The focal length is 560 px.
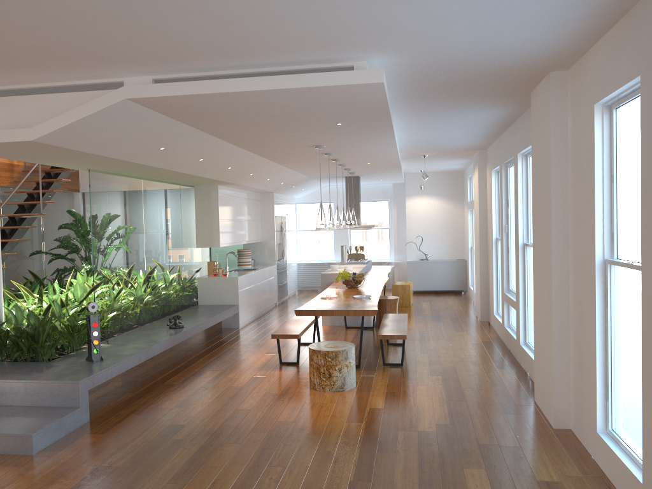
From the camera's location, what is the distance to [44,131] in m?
4.06

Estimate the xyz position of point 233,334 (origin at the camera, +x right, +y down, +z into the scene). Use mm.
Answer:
(-1369, 1341, 8401)

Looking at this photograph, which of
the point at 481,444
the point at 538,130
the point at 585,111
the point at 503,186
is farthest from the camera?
the point at 503,186

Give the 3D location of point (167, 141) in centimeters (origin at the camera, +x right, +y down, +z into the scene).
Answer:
(-149, -97, 531)

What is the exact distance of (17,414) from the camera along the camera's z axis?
14.8 ft

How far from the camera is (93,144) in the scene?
15.2ft

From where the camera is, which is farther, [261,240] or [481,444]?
[261,240]

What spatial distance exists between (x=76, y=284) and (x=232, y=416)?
9.17 ft

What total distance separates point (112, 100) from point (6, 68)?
683 millimetres

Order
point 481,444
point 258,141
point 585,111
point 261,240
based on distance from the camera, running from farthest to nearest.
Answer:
point 261,240, point 258,141, point 481,444, point 585,111

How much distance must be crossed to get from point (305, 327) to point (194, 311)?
2.32 metres

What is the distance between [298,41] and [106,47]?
116 cm

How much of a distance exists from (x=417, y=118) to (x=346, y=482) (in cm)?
387

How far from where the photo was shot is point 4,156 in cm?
487

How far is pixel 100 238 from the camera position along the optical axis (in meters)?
6.25

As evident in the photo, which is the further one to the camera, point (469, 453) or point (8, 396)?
point (8, 396)

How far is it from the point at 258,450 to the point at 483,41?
124 inches

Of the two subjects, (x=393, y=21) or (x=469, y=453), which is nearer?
(x=393, y=21)

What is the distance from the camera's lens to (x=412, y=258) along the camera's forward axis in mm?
12993

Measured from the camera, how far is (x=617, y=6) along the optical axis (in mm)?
2944

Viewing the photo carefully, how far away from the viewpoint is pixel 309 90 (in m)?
3.84

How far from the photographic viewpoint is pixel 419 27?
3.19 meters

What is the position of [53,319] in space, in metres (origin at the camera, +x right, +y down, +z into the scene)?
(-2.72, 0.75, 5.64)
